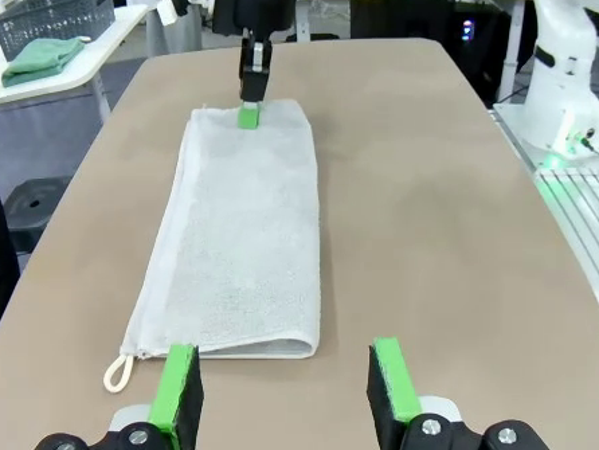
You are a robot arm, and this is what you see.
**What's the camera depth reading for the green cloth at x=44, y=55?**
93.8 centimetres

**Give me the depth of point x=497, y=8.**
196.2 centimetres

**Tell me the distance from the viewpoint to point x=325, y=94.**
74.1 centimetres

